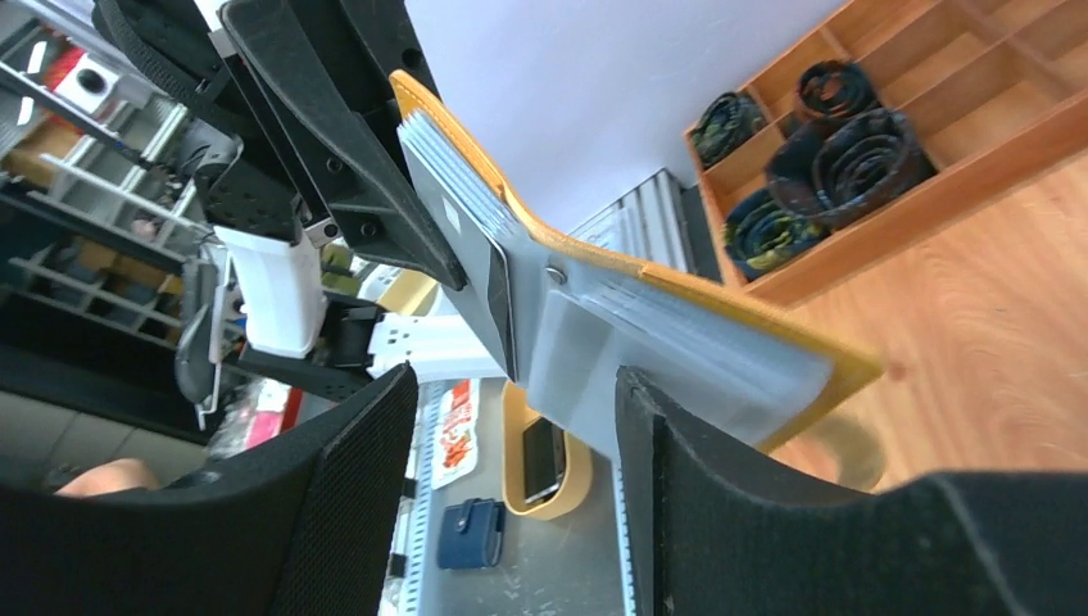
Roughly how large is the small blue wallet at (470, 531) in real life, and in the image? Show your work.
True size: about 7.9 cm
Opposite edges: (468, 569), (473, 499)
Apparent size = sqrt((473 - 468)^2 + (569 - 499)^2) = 70 px
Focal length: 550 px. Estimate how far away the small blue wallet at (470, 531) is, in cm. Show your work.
Distance = focal length * true size / apparent size = 550 * 7.9 / 70 = 62.1 cm
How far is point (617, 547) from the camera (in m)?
0.523
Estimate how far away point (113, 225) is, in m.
3.759
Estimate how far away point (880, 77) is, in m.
0.518
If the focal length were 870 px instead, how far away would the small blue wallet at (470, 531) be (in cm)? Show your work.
Distance = focal length * true size / apparent size = 870 * 7.9 / 70 = 98.2 cm
